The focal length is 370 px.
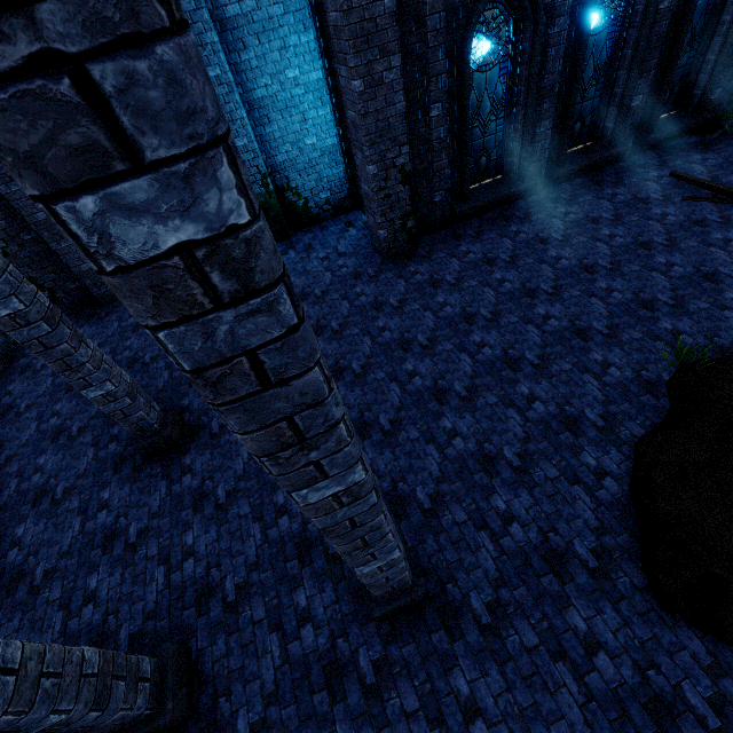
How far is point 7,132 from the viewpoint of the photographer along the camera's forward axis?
2.43 feet

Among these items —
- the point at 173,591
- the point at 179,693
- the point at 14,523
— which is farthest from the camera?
the point at 14,523

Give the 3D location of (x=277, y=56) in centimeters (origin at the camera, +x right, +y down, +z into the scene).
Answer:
(-219, -765, 905)

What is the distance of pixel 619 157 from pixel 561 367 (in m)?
8.61

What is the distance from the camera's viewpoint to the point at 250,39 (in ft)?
28.5

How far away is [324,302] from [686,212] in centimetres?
902

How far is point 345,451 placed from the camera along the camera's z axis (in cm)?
194

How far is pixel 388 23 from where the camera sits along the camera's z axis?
6621 millimetres

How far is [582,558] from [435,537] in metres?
1.81

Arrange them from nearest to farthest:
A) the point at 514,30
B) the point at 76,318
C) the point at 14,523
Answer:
1. the point at 14,523
2. the point at 514,30
3. the point at 76,318

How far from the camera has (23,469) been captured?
7363 millimetres

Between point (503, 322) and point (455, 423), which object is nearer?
point (455, 423)

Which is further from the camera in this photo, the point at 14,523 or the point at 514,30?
the point at 514,30

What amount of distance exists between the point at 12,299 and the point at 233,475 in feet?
12.7

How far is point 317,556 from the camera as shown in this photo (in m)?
5.20

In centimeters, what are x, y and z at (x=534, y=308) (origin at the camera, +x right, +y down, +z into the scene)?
(350, -121, 765)

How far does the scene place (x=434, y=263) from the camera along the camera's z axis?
30.8ft

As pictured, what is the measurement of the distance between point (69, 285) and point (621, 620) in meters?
14.3

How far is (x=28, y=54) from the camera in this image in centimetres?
68

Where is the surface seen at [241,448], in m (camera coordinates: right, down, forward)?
(-2.29, 1.49, 6.69)

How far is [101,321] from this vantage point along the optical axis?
34.8 ft

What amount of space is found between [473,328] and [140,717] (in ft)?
24.4

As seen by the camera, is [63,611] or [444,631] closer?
[444,631]
